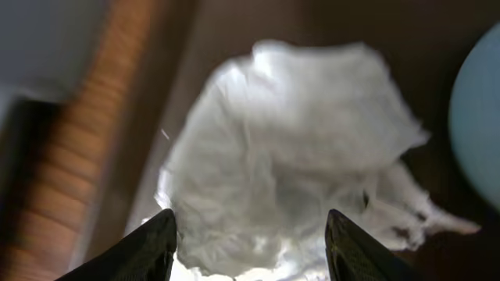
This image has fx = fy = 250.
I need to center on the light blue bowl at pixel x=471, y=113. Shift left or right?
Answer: Right
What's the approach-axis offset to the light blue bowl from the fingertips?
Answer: About 0.9 in
